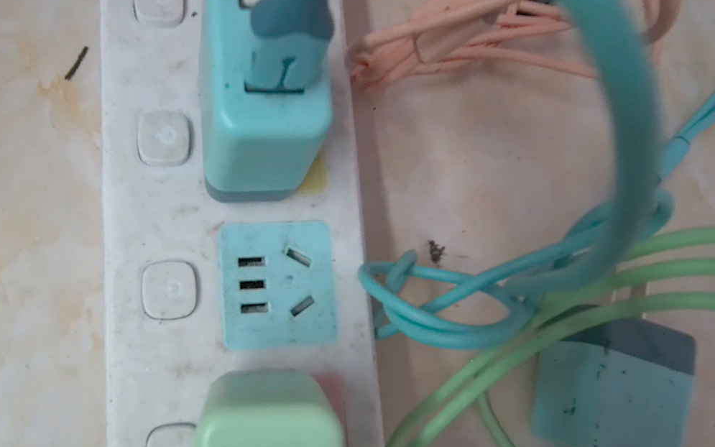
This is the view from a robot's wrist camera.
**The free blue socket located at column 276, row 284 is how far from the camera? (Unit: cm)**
13.8

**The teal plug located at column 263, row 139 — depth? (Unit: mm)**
100

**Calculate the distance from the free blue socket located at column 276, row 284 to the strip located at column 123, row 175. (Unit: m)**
0.053

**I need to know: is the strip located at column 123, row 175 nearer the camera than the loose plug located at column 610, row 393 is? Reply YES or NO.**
YES.

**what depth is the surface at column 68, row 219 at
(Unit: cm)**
15.0

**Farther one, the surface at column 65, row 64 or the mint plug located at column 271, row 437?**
surface at column 65, row 64

